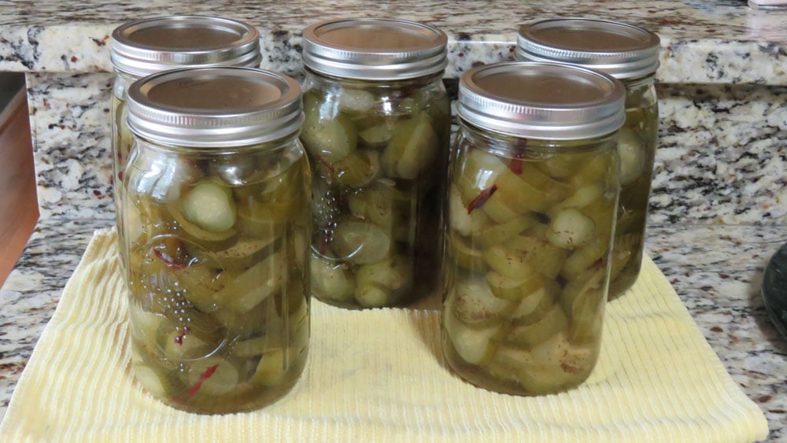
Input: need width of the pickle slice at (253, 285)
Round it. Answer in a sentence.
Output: For the pickle slice at (253, 285), the width is 2 cm.
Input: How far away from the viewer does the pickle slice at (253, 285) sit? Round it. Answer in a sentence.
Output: The z-distance from the camera to the pickle slice at (253, 285) is 72 cm.
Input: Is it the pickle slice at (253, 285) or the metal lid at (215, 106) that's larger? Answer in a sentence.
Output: Judging true size, the larger of the pickle slice at (253, 285) and the metal lid at (215, 106) is the metal lid.
